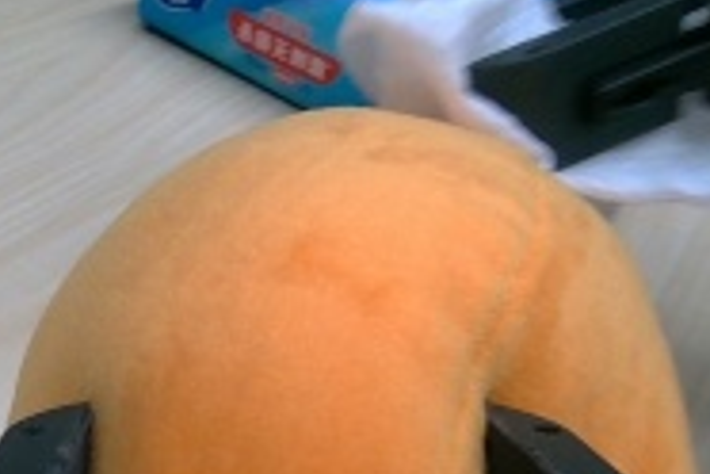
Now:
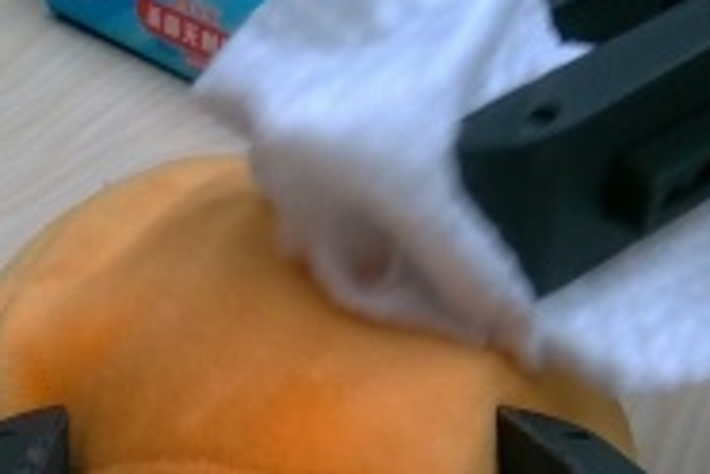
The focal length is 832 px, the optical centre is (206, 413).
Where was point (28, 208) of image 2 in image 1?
[125, 204]
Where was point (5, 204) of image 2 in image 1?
[103, 199]
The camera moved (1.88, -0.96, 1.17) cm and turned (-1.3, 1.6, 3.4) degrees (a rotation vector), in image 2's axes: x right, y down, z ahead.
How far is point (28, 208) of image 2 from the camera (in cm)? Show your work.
Match in image 1: (125, 204)
Lens distortion: small
Without the rotation = (125, 204) rotated by (1.3, -1.6, -3.4) degrees = (88, 189)
Shift in x = 88 − 28 = 60 px
Pixels from centre = 88 − 206 = -118 px
Depth = (focal length × move right − pixels from centre × move ahead) / shift = (832 × 1.88 − (-118) × 1.17) / 60 = (1564.16 − (-138.06)) / 60 = 1702.22 / 60 = 28.4 cm
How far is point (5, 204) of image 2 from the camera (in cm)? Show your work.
Match in image 1: (103, 199)
Lens distortion: small
Without the rotation = (103, 199) rotated by (1.3, -1.6, -3.4) degrees = (65, 185)
Shift in x = 65 − 5 = 60 px
Pixels from centre = 65 − 206 = -141 px
Depth = (focal length × move right − pixels from centre × move ahead) / shift = (832 × 1.88 − (-141) × 1.17) / 60 = (1564.16 − (-164.97)) / 60 = 1729.13 / 60 = 28.8 cm
